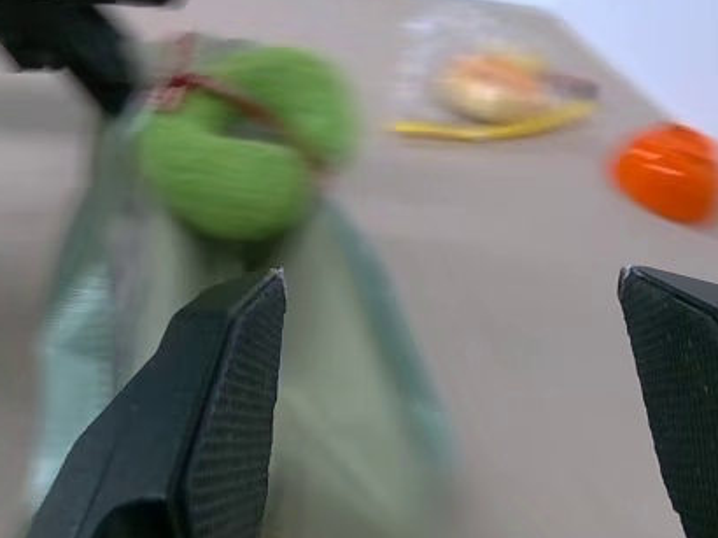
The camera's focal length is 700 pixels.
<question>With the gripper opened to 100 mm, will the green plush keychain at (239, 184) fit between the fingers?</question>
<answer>yes</answer>
